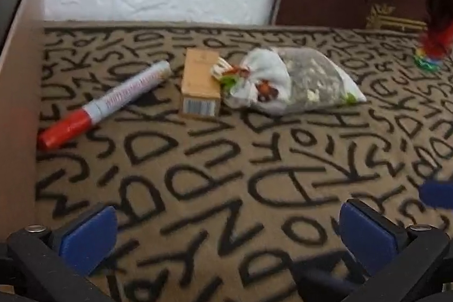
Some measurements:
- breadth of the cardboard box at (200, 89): 1 in
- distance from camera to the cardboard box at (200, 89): 12 in
